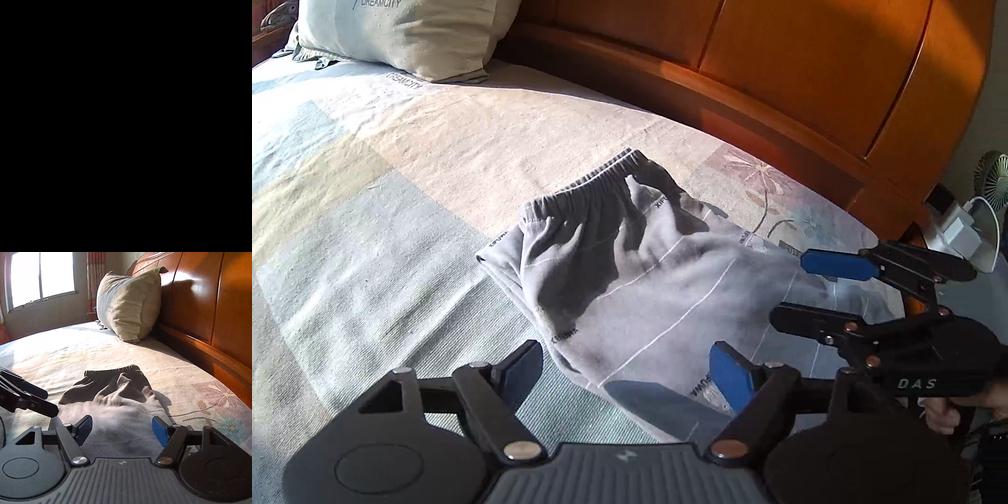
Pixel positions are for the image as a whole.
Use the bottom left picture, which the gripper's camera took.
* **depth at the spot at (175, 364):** 40.9 cm
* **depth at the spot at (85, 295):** 211.0 cm
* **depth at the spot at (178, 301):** 47.4 cm
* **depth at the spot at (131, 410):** 21.1 cm
